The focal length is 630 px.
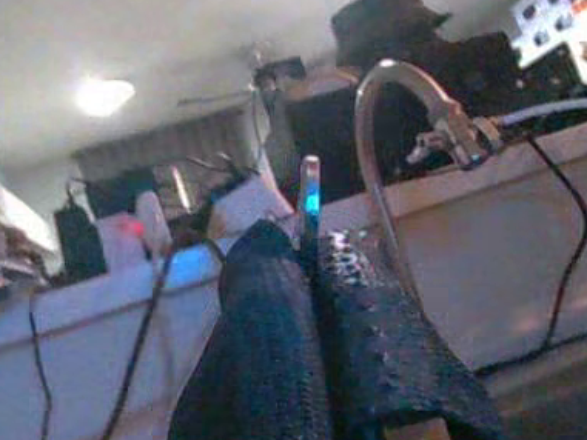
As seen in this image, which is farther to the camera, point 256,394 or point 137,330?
point 137,330

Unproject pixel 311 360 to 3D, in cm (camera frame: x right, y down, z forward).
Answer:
(0.2, 1.5, 6.6)

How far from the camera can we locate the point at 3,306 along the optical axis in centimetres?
55.0

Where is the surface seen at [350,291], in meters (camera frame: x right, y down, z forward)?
(0.007, 0.009, 0.078)

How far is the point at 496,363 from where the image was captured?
0.679 meters

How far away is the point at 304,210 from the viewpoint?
10.2 centimetres

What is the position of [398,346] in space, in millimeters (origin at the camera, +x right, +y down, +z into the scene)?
(11, 14, 67)

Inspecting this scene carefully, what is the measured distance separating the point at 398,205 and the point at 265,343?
0.589m

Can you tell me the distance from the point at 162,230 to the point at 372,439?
57.3 centimetres

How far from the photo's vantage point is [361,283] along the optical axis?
0.262 ft

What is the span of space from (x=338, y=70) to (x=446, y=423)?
0.786 meters

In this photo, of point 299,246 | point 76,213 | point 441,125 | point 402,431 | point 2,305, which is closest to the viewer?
point 402,431

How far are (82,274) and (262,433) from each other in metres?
0.617

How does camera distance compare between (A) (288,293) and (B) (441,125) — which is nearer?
(A) (288,293)

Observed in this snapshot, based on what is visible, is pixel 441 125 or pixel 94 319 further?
pixel 94 319

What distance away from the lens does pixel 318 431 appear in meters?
0.060

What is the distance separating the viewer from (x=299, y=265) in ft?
0.290

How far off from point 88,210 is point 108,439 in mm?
238

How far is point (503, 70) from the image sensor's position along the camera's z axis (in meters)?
0.802

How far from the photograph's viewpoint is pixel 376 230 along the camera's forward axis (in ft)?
2.041

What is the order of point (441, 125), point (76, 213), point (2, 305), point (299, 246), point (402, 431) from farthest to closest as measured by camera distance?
point (76, 213) > point (2, 305) > point (441, 125) > point (299, 246) > point (402, 431)

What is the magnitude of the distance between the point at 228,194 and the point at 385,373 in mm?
544

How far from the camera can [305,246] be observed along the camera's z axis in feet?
0.313
